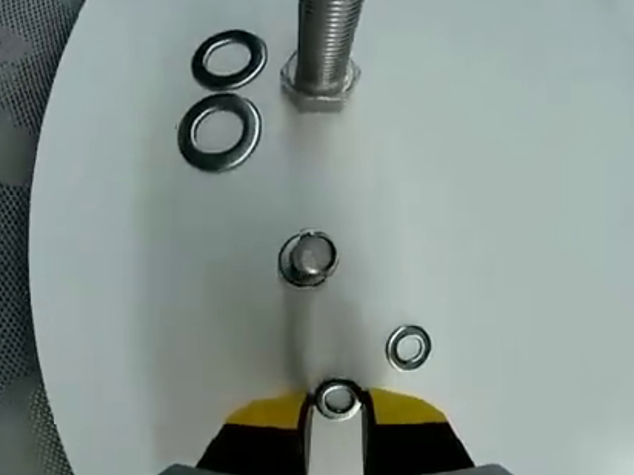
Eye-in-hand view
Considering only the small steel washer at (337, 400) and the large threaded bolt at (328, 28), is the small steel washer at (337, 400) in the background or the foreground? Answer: The background
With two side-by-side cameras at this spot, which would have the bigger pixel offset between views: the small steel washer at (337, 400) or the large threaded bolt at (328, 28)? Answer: The large threaded bolt
